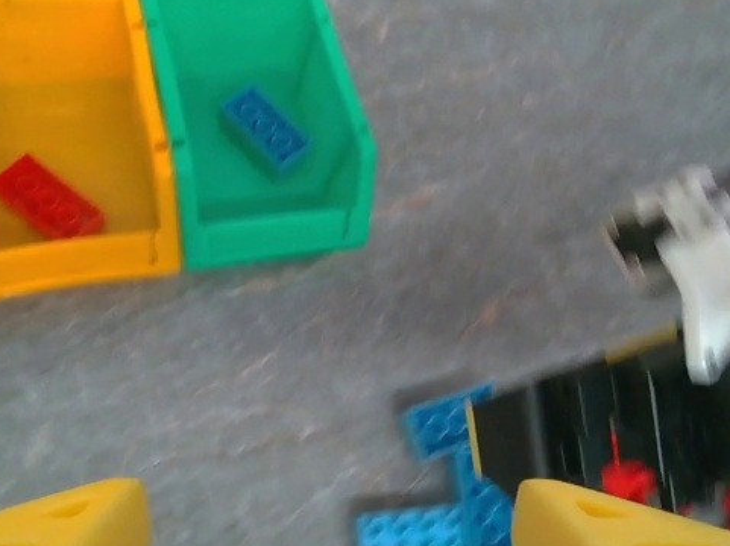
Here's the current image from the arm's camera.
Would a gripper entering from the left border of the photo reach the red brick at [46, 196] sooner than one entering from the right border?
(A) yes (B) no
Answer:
A
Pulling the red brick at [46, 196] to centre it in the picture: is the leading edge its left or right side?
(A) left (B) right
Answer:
B
